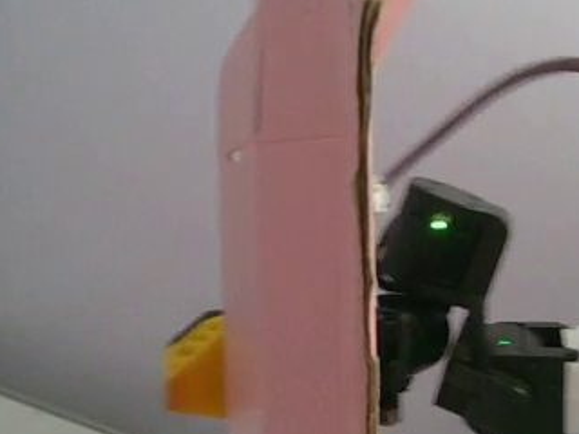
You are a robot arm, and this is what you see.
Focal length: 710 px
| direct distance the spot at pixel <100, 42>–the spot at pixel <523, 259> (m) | 0.496 |
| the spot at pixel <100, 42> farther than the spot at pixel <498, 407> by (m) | 0.391 |
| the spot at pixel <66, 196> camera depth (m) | 0.845 |
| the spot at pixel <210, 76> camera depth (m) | 0.761 |
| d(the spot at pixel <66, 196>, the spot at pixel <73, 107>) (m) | 0.101 |
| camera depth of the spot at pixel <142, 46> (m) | 0.776 |
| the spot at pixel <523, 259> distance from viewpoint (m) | 0.698 |
